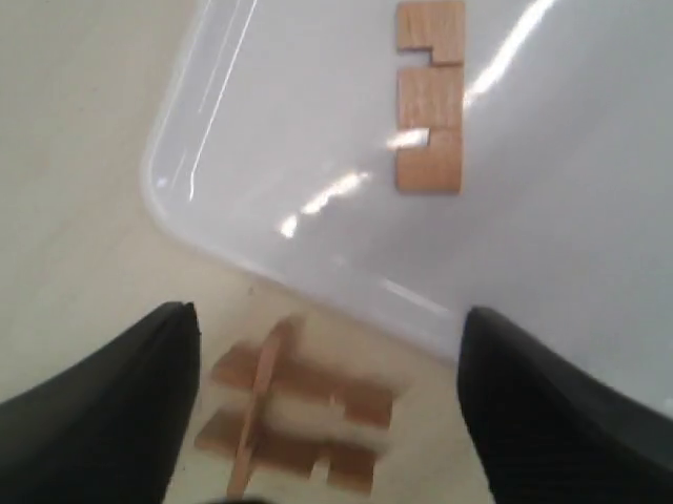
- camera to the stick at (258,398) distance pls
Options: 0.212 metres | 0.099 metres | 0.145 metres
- 0.212 metres
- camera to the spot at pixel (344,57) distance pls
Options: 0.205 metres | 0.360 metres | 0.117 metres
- 0.205 metres
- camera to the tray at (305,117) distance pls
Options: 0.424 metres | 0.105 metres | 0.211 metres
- 0.211 metres
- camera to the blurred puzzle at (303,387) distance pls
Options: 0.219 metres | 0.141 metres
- 0.219 metres
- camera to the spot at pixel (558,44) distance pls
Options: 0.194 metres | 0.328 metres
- 0.194 metres
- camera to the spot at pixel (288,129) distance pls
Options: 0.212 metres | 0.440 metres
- 0.212 metres
